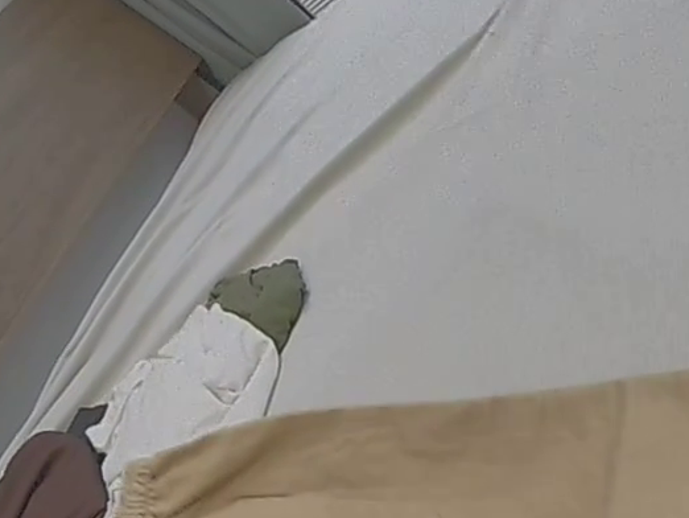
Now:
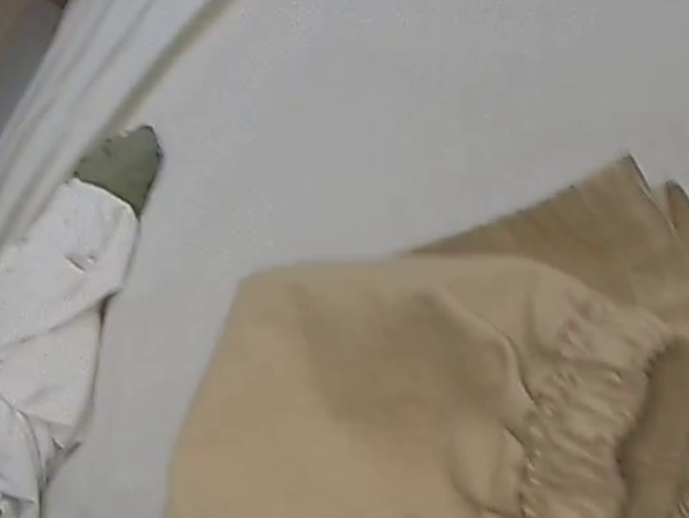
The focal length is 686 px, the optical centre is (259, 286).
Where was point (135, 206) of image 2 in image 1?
[277, 342]
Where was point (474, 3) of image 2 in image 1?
[645, 183]
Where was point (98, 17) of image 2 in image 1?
[237, 136]
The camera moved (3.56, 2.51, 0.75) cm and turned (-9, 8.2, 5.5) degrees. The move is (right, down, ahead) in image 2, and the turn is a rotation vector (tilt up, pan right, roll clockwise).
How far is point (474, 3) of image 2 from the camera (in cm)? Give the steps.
Same point in image 1: (645, 183)
Lens distortion: too large to triangulate
Depth by eye ≈ 35.1 cm
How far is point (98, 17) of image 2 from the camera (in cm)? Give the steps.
Same point in image 1: (237, 136)
Lens distortion: too large to triangulate
Depth by eye ≈ 105.2 cm
